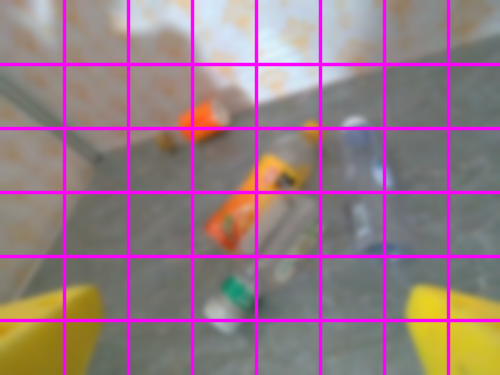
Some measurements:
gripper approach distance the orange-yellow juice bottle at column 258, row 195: 252 mm
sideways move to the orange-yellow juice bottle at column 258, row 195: Right: 5 mm
